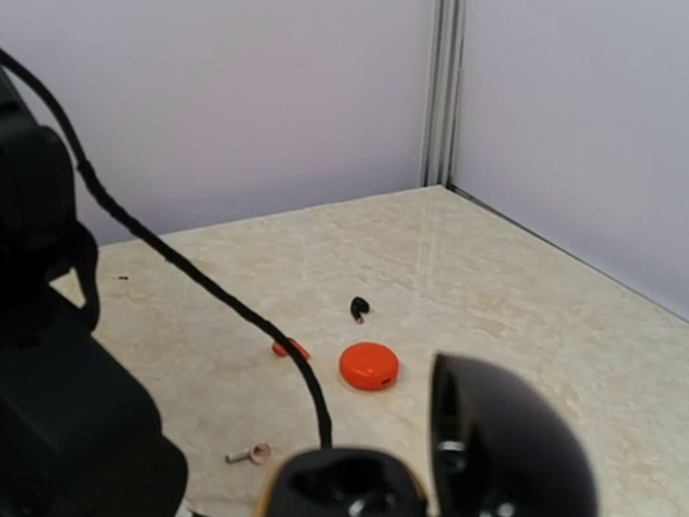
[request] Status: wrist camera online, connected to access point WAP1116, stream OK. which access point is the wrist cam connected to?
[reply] It's connected to WAP1116.
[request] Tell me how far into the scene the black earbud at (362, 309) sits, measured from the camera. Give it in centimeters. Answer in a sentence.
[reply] The estimated depth of the black earbud at (362, 309) from the camera is 64.3 centimeters.
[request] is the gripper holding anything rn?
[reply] Nothing that I can see
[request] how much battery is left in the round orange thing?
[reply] I can't tell its battery level from a photo.
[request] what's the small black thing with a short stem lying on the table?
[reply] It looks like a black wireless earbud.
